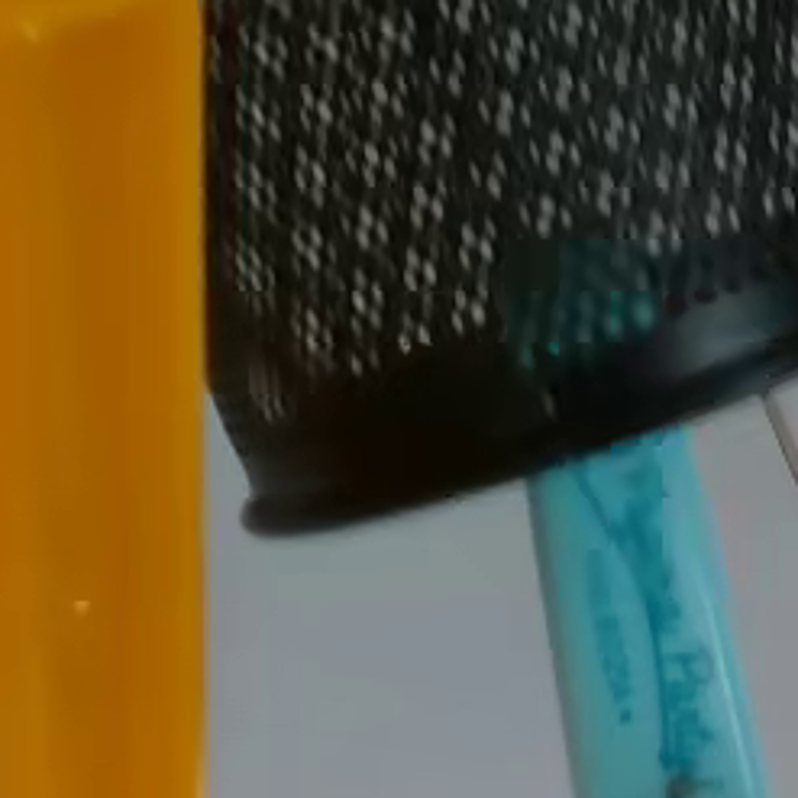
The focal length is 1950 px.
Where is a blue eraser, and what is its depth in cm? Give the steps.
Position in the image: (647, 625)
Opposite edges: (564, 704), (738, 668)
Apparent size = √((738 − 564)² + (704 − 668)²) = 178 px
Actual size ≈ 1.5 cm
Distance from the camera = focal length × actual size / apparent size = 1950 × 1.5 / 178 = 16.4 cm
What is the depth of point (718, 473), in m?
0.50
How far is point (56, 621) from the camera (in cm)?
13.3
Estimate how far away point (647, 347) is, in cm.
16.0
